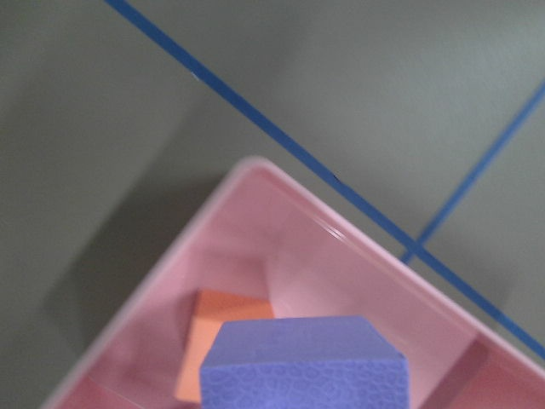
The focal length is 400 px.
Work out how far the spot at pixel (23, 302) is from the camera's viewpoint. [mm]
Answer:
about 297 mm
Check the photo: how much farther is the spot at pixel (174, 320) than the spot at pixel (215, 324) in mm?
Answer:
about 47 mm
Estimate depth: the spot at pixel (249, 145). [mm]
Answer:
about 300 mm
